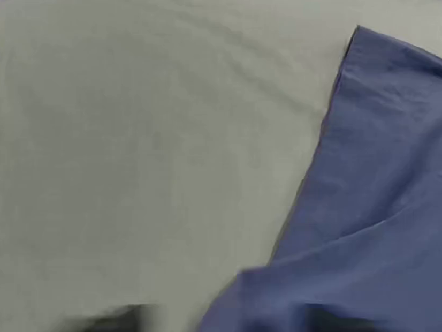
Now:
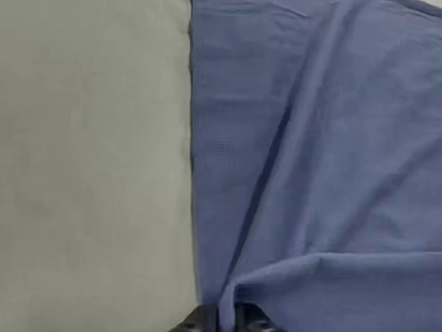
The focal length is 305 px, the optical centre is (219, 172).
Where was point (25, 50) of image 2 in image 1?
[89, 104]
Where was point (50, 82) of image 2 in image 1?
[123, 146]
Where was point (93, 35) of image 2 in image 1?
[160, 93]
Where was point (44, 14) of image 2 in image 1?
[102, 63]
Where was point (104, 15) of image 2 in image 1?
[166, 69]
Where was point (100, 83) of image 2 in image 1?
[176, 151]
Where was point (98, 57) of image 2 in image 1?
[170, 120]
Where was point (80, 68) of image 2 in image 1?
[153, 133]
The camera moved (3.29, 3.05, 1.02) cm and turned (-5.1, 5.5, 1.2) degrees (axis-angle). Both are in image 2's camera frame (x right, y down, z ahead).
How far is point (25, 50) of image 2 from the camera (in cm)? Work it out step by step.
Same point in image 1: (89, 104)
Lens distortion: too large to triangulate
Depth ≈ 22.7 cm
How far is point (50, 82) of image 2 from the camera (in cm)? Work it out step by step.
Same point in image 1: (123, 146)
Lens distortion: too large to triangulate
Depth ≈ 20.0 cm
